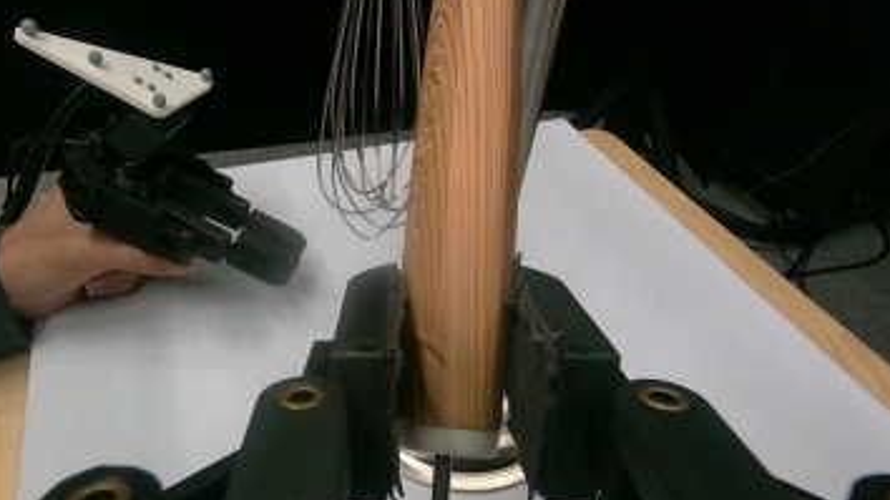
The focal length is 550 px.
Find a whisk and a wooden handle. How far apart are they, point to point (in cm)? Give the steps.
Whisk: pixel (380, 169), depth ≈ 50.0 cm
Wooden handle: pixel (466, 164), depth ≈ 10.1 cm
Offset across the image ≈ 9.0 cm
Depth offset = 50.0 - 10.1 = 39.9 cm
Total distance = √(offset across the image² + depth offset²) = √(9.0² + 39.9²) = 40.9 cm
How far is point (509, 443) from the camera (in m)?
0.307
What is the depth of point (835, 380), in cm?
35.5
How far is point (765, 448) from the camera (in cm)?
31.8
